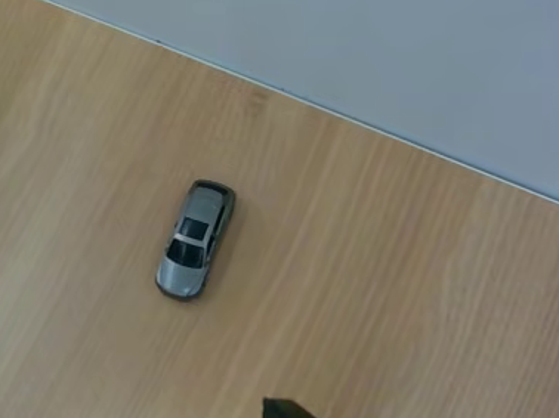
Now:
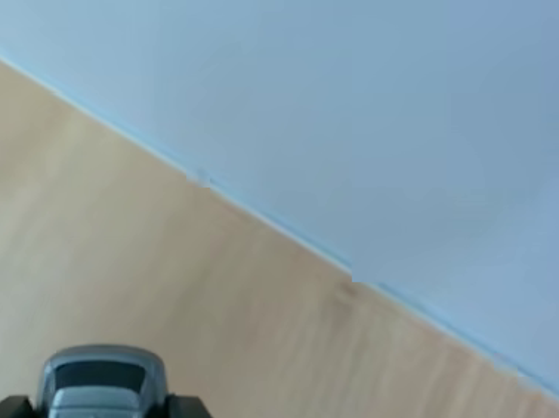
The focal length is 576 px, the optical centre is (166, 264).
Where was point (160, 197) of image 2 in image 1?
[134, 59]
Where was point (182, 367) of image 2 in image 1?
[162, 158]
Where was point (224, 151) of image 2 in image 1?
[163, 18]
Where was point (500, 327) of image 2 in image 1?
[343, 92]
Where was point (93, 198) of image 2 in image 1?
[92, 68]
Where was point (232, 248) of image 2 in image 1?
[184, 83]
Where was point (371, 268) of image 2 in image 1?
[269, 76]
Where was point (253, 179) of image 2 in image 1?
[186, 33]
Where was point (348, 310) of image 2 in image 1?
[260, 107]
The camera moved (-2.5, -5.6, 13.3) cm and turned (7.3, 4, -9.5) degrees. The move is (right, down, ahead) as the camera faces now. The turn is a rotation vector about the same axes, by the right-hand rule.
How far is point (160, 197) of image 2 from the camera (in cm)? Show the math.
In image 1: (134, 59)
Lens distortion: small
With the camera's turn undone = (134, 59) rotated by (-7.3, -4, 9.5) degrees = (123, 132)
Disparity in y = 132 - 197 = -65 px
Pixels from centre = 132 - 264 = -132 px
Depth = (focal length * move down - pixels from centre * move ahead) / disparity = (576 * (-5.6) - (-132) * 13.3) / (-65) = (-3225.6 - (-1755.6)) / (-65) = -1470 / (-65) = 22.6 cm
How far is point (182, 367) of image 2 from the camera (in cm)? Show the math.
In image 1: (162, 158)
Lens distortion: small
With the camera's turn undone = (162, 158) rotated by (-7.3, -4, 9.5) degrees = (134, 230)
Disparity in y = 230 - 367 = -137 px
Pixels from centre = 230 - 264 = -34 px
Depth = (focal length * move down - pixels from centre * move ahead) / disparity = (576 * (-5.6) - (-34) * 13.3) / (-137) = (-3225.6 - (-452.2)) / (-137) = -2773.4 / (-137) = 20.2 cm
